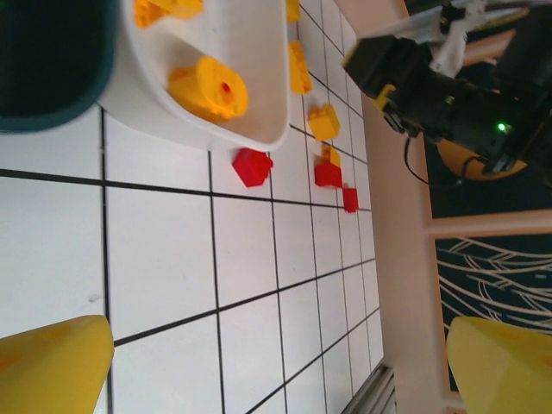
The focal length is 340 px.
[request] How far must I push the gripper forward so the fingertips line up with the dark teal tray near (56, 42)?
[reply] 0.117 meters
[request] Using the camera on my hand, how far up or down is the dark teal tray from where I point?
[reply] up: 0.072 meters
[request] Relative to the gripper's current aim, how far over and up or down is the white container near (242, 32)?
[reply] left: 0.033 meters and up: 0.079 meters
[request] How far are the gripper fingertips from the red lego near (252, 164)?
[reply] 0.244 meters
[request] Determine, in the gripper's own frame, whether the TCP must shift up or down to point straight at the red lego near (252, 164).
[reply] down
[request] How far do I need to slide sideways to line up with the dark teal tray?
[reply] left: 0.110 meters
